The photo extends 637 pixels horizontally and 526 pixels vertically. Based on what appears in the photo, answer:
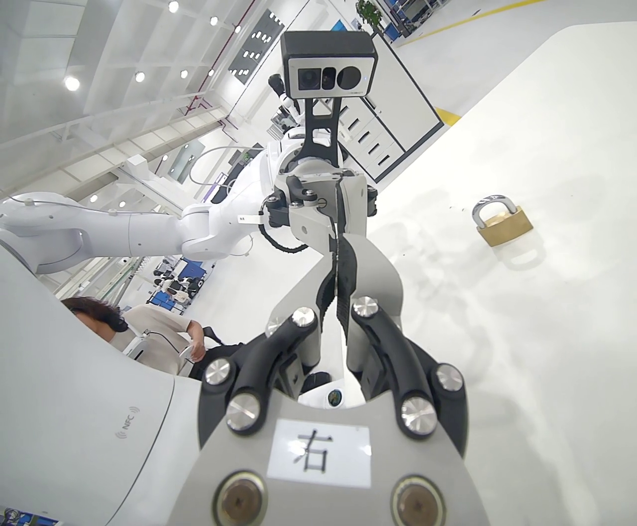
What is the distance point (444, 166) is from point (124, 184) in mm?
5128

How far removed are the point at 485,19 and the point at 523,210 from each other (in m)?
3.709

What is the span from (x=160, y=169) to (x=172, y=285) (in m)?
2.614

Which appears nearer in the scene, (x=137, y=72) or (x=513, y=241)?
(x=513, y=241)

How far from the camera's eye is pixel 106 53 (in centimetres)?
280.3

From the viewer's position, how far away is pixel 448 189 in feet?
1.209

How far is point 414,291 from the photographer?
0.313 metres

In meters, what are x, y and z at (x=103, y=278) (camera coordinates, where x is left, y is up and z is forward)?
(4.497, -0.543, 4.542)

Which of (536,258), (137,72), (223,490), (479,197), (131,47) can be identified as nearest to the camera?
(223,490)

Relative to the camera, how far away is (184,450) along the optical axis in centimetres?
29.0

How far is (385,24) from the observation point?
13.941ft

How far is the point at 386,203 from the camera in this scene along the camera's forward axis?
0.501 m

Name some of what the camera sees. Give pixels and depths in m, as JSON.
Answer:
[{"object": "brass padlock", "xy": [503, 223], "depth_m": 0.238}, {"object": "grey drawer cabinet", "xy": [374, 141], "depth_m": 1.909}]

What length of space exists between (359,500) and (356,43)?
22.4 cm

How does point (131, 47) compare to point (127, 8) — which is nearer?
point (127, 8)

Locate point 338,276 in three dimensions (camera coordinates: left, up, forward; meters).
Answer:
(-0.007, -0.012, 0.114)

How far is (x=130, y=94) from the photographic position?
3.683 metres

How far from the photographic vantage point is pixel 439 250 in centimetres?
31.7
